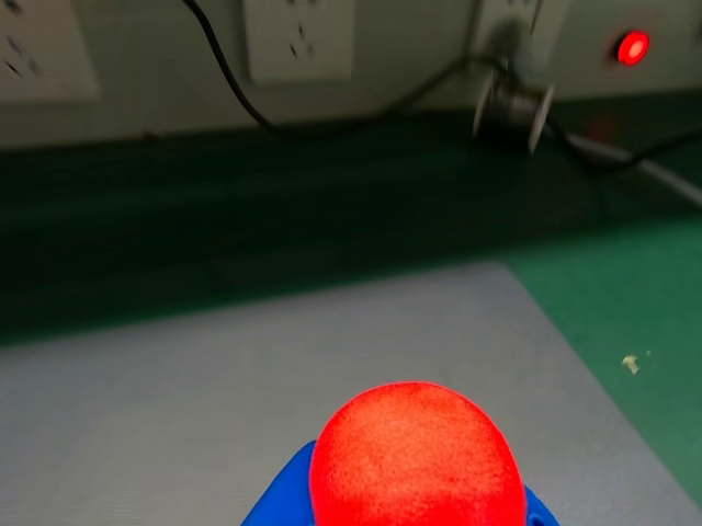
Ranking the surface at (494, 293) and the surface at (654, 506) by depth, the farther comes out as the surface at (494, 293).
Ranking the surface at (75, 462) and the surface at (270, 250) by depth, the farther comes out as the surface at (270, 250).
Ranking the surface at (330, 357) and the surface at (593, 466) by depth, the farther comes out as the surface at (330, 357).
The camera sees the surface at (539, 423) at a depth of 16.4 centimeters.
